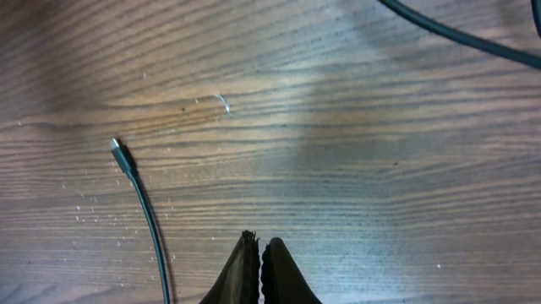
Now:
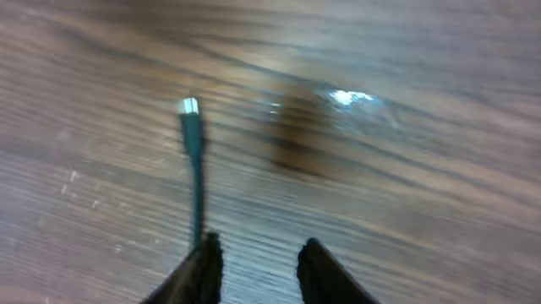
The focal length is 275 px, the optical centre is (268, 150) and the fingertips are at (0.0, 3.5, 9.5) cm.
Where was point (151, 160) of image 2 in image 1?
[112, 183]
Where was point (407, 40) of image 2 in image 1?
[212, 52]
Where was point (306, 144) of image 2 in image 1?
[187, 140]
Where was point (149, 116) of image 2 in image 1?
[100, 158]
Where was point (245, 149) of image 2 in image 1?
[156, 156]
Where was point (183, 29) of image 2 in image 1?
[94, 99]
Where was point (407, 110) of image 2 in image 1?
[229, 96]
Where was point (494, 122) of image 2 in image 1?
[284, 81]
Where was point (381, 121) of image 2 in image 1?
[220, 109]
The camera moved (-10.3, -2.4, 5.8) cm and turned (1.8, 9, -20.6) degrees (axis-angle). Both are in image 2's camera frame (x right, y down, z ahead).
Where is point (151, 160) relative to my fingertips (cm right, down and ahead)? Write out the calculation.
Same point in image 1: (112, 183)
Lens distortion: small
With the camera's turn undone = (112, 183) rotated by (-1.8, -9, 20.6) degrees = (46, 124)
Shift in x = 46 − 151 = -105 px
Pixels from centre = 46 − 268 = -222 px
Depth = (focal length × move right − pixels from centre × move ahead) / shift = (275 × (-10.3) − (-222) × 5.8) / (-105) = (-2832.5 − (-1287.6)) / (-105) = -1544.9 / (-105) = 14.7 cm
Right of the camera = (x − centre x) × depth / focal length = (151 − 268) × 14.7 / 275 = -6.3 cm
Down from the camera = (y − centre y) × depth / focal length = (160 − 150) × 14.7 / 275 = 0.5 cm
Offset = (right, down, depth) − fingertips = (-6.3, 0.5, 14.7) − (0.0, 3.5, 9.5) = (-6.3, -3.0, 5.2) cm
Between the fingers? no
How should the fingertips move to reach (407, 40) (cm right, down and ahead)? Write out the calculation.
Same point in image 1: (212, 52)
Lens distortion: small
With the camera's turn undone = (212, 52) rotated by (-1.8, -9, 20.6) degrees = (205, 37)
Shift in x = 205 − 407 = -202 px
Pixels from centre = 205 − 268 = -63 px
Depth = (focal length × move right − pixels from centre × move ahead) / shift = (275 × (-10.3) − (-63) × 5.8) / (-202) = (-2832.5 − (-365.4)) / (-202) = -2467.1 / (-202) = 12.2 cm
Right of the camera ≈ 6.3 cm
Down from the camera ≈ -5.0 cm
Offset = (right, down, depth) − fingertips = (6.3, -5.0, 12.2) − (0.0, 3.5, 9.5) = (6.3, -8.5, 2.7) cm
Between the fingers? no
